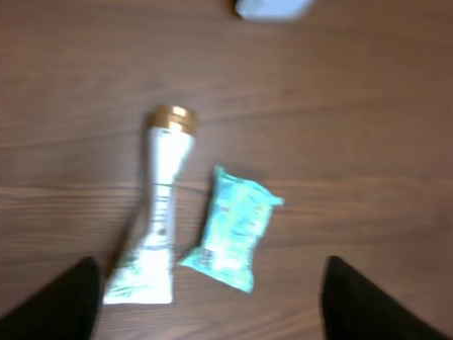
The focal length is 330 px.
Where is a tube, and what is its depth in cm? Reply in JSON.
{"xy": [140, 284], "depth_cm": 32.9}
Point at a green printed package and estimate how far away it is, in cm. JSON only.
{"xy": [243, 202], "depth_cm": 37.6}
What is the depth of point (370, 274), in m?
0.443
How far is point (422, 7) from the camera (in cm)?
50.7
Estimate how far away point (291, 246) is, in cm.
41.6
